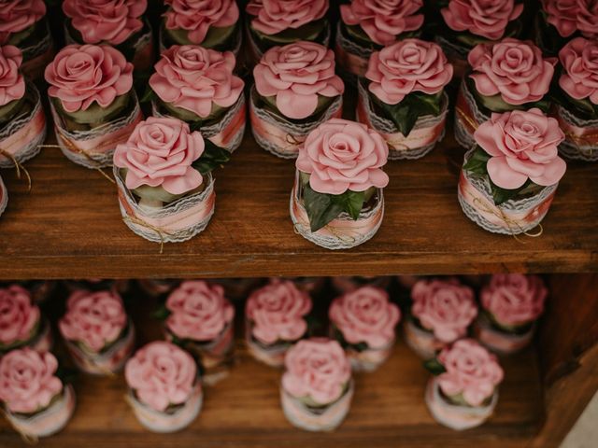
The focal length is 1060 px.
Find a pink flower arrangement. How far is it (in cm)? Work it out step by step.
Location: (196, 78)
Edges: (154, 73), (243, 86)
Size in pixels = √((243 − 154)² + (86 − 73)²) = 90 px
True size ≈ 6.5 cm
Depth = focal length × true size ÷ size in pixels = 1060 × 6.5 ÷ 90 = 76.6 cm
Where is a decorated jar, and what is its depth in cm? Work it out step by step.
Location: (339, 185)
Edges: (330, 248), (349, 121)
Size in pixels = √((349 − 330)² + (248 − 121)²) = 128 px
True size ≈ 8.8 cm
Depth = focal length × true size ÷ size in pixels = 1060 × 8.8 ÷ 128 = 72.9 cm
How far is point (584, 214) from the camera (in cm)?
78.5
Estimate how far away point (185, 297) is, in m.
0.960
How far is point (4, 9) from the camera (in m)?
0.803
